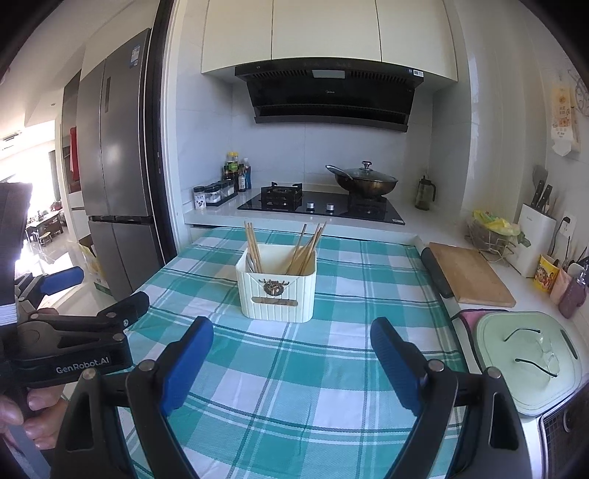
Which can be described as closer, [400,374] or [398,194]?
[400,374]

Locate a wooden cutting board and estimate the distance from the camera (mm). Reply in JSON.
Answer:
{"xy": [468, 274], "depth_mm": 483}

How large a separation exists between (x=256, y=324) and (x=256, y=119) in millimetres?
1160

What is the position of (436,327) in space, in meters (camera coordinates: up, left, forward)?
(-0.169, -0.341, 0.430)

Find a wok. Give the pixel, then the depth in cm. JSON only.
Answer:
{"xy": [362, 182], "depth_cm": 90.2}

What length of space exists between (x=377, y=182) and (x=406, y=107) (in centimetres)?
49.7

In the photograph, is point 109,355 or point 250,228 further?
point 250,228

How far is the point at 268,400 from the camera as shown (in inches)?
12.22

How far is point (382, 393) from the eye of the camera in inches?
12.31

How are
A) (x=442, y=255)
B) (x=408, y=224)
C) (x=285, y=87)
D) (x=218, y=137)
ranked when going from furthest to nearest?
(x=218, y=137)
(x=285, y=87)
(x=408, y=224)
(x=442, y=255)

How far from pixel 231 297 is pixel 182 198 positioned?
0.647 meters

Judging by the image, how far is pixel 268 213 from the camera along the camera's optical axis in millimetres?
947

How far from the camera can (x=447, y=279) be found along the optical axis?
0.491 m

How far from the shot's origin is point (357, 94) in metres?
0.897

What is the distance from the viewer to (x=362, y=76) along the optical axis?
78.6cm

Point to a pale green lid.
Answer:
(526, 361)

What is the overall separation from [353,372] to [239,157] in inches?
54.11

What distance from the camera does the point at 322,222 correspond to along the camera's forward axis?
860mm

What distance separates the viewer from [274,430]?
262 mm

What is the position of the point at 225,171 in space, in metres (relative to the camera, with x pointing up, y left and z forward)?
(0.500, 0.392, 1.251)
